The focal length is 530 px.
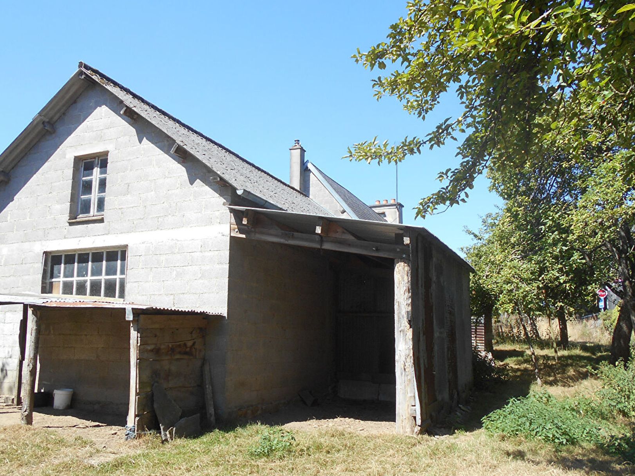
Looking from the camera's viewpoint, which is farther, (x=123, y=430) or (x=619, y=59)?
(x=123, y=430)

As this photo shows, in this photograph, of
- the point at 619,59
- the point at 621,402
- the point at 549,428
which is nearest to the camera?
the point at 619,59

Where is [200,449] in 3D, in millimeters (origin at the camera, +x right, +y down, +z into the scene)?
(-1669, 3013, 7464)

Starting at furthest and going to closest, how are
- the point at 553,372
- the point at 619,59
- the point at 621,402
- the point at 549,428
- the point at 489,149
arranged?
the point at 553,372, the point at 621,402, the point at 549,428, the point at 489,149, the point at 619,59

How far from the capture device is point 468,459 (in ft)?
23.7

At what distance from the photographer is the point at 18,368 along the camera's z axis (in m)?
9.78

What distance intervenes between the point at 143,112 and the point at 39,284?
14.5ft

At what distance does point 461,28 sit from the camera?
532 centimetres

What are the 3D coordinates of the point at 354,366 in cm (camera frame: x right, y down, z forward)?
(97, 342, 1405)

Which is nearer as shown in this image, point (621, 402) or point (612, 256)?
point (621, 402)

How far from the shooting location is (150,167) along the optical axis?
1087cm

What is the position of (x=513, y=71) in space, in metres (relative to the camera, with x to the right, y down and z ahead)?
(2.36, -2.02, 6.56)

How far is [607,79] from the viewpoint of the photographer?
4.92 meters

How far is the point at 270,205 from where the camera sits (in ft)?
34.1

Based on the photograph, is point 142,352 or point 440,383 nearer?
point 142,352

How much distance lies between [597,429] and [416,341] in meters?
3.04

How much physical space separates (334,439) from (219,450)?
1.78 m

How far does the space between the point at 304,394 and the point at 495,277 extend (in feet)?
23.3

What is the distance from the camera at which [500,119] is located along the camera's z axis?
6.79 metres

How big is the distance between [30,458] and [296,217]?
5294mm

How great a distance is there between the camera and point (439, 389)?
33.2ft

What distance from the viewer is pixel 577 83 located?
642 cm

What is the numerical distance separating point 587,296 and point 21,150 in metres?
15.6
